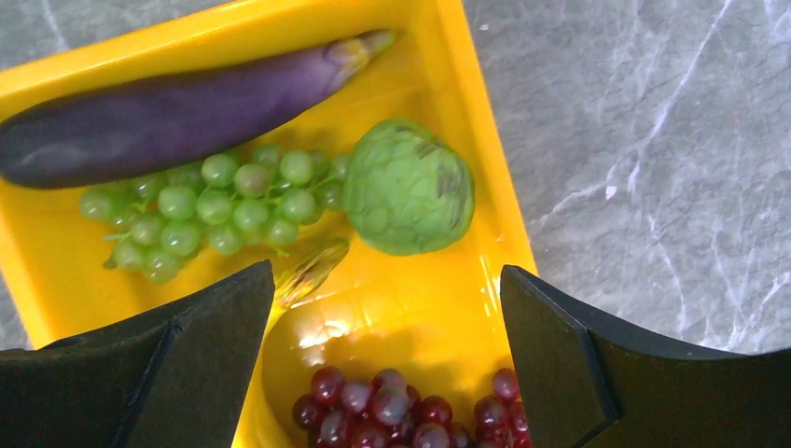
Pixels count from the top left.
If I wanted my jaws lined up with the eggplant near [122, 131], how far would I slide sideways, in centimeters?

left 12.6

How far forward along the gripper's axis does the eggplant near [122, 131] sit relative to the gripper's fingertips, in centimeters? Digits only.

7.2

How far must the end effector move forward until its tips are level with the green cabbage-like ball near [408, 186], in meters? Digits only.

0.050

